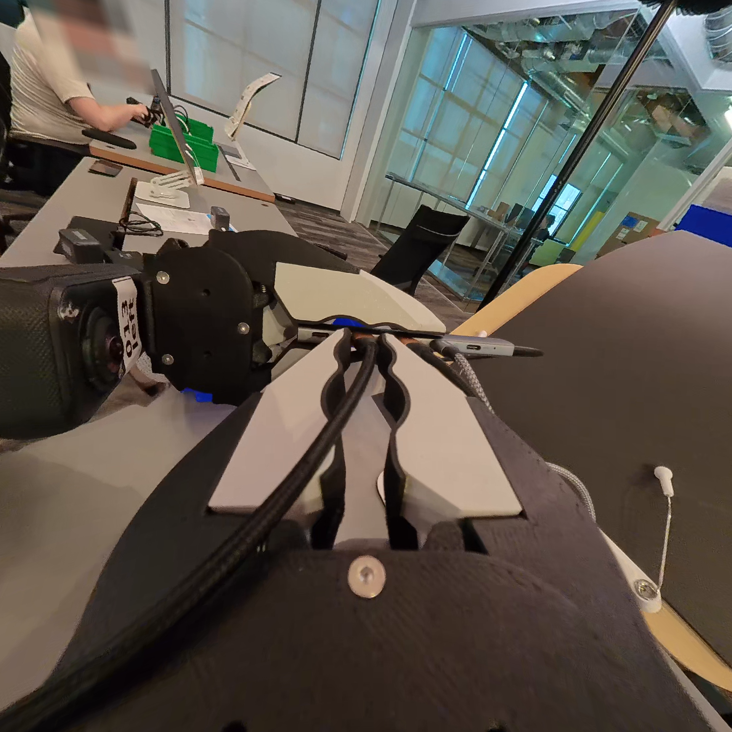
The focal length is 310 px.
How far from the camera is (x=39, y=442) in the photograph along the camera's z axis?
31.7cm

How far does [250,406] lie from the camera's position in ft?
0.294

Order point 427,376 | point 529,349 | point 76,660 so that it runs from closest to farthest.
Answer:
point 76,660, point 427,376, point 529,349

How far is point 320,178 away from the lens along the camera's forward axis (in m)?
4.771

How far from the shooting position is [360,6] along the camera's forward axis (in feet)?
12.401

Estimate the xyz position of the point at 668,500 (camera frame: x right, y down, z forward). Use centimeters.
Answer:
(23.1, 10.3, 23.5)

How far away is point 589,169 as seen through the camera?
480.6 centimetres

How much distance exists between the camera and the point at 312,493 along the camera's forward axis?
0.223ft

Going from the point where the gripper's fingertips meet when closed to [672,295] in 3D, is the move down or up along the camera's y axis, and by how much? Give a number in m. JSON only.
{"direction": "up", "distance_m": 0.060}

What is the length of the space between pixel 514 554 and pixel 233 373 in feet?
0.471

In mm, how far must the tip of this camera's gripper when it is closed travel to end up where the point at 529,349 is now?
98

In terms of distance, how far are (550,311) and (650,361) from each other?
10.0 cm

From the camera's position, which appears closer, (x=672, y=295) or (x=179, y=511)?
(x=179, y=511)

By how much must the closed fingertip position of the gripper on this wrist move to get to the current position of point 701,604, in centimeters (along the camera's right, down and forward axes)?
(22.5, 17.5, 5.4)

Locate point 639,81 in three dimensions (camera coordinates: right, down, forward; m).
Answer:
(2.657, -2.768, 2.983)

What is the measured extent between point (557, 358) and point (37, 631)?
1.600 ft

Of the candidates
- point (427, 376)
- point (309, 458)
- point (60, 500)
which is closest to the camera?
point (309, 458)

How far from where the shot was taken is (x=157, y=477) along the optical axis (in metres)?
0.329

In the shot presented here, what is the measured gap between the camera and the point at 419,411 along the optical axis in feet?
0.291

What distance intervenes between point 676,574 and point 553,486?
26.0 centimetres

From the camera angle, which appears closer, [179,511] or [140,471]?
[179,511]

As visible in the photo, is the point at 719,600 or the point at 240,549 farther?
the point at 719,600

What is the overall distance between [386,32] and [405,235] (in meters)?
4.863

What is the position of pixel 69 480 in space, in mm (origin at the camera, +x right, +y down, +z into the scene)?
(-290, 112, 300)

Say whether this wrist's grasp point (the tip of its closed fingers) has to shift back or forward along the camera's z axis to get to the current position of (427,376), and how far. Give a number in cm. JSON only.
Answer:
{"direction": "back", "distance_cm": 4.9}

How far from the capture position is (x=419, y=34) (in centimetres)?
391.2

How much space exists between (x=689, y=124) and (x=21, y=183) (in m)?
6.101
